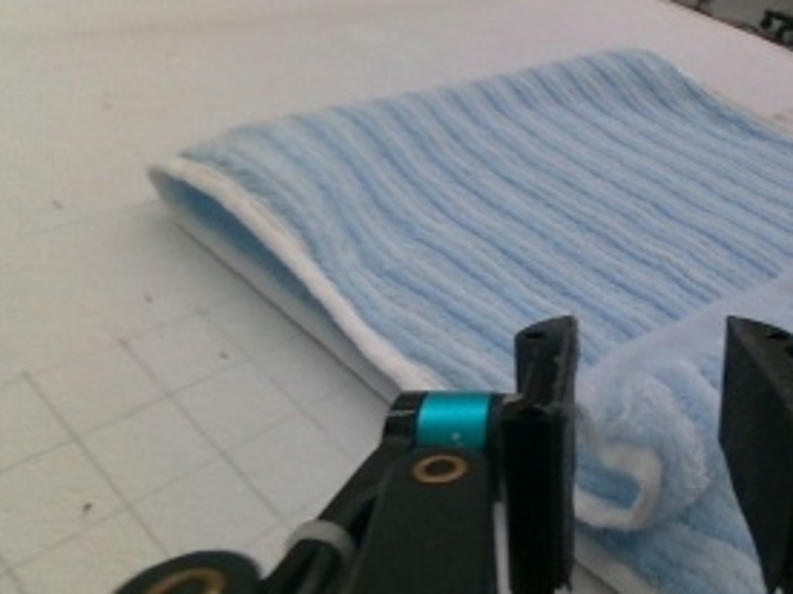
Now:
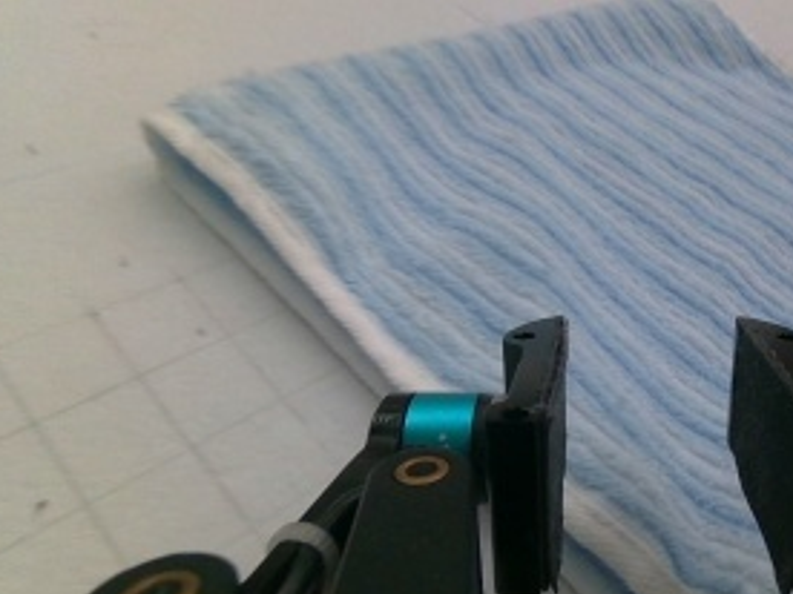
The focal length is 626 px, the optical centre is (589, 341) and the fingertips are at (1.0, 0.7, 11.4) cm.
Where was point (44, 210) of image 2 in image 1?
[73, 256]
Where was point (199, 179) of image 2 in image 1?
[214, 215]
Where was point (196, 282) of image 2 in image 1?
[216, 313]
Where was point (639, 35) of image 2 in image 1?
[585, 79]
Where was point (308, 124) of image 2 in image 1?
[303, 156]
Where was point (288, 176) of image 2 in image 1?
[292, 201]
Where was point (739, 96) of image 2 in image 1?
[676, 132]
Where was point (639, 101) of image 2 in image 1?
[585, 136]
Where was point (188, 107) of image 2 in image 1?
[200, 153]
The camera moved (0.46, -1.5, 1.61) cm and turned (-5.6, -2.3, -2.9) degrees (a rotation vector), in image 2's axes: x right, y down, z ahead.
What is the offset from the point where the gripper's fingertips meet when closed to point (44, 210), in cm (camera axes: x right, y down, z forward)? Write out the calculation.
Match in image 1: (73, 256)
Lens distortion: small
Without the rotation = (73, 256) rotated by (5.6, 2.3, 2.9) degrees = (111, 171)
Parallax in x = 111 - 44 = 67 px
Pixels from centre = 111 - 589 = -478 px
Depth = (focal length · move right - pixels from centre · move ahead) / parallax = (626 · 0.46 - (-478) · 1.61) / 67 = (287.96 - (-769.58)) / 67 = 1057.54 / 67 = 15.8 cm
Right of the camera = (x - centre x) · depth / focal length = (44 - 589) · 15.8 / 626 = -13.8 cm
Down from the camera = (y - centre y) · depth / focal length = (210 - 341) · 15.8 / 626 = -3.3 cm
From the fingertips = (right, down, depth) - fingertips = (-13.8, -3.3, 15.8) - (1.0, 0.7, 11.4) = (-14.8, -4.0, 4.4) cm
Would closing now pinch that exact spot? no
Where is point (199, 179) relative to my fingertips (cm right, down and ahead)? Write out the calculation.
Match in image 1: (214, 215)
Lens distortion: small
Without the rotation = (214, 215) rotated by (5.6, 2.3, 2.9) degrees = (247, 135)
Parallax in x = 247 - 199 = 48 px
Pixels from centre = 247 - 589 = -342 px
Depth = (focal length · move right - pixels from centre · move ahead) / parallax = (626 · 0.46 - (-342) · 1.61) / 48 = (287.96 - (-550.62)) / 48 = 838.58 / 48 = 17.5 cm
Right of the camera = (x - centre x) · depth / focal length = (199 - 589) · 17.5 / 626 = -10.9 cm
Down from the camera = (y - centre y) · depth / focal length = (179 - 341) · 17.5 / 626 = -4.5 cm
From the fingertips = (right, down, depth) - fingertips = (-10.9, -4.5, 17.5) - (1.0, 0.7, 11.4) = (-11.9, -5.2, 6.1) cm
Would closing now pinch that exact spot? no
